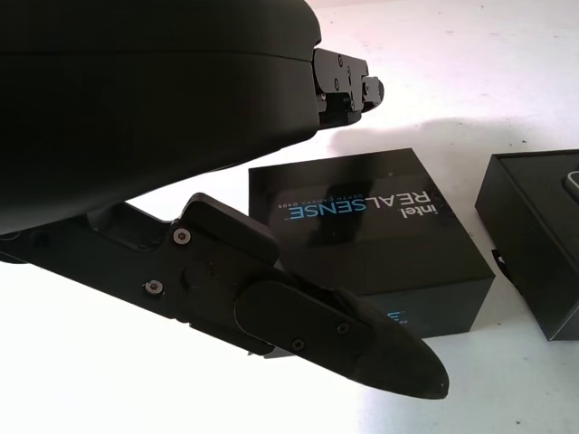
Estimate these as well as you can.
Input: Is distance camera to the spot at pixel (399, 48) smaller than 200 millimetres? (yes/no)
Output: No
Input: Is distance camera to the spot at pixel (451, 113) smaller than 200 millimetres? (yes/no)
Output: No
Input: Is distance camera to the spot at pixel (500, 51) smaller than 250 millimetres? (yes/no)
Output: No
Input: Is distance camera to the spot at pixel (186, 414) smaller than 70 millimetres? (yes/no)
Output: No
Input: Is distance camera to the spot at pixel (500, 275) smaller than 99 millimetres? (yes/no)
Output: No
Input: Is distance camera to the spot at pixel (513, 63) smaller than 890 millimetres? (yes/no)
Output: Yes
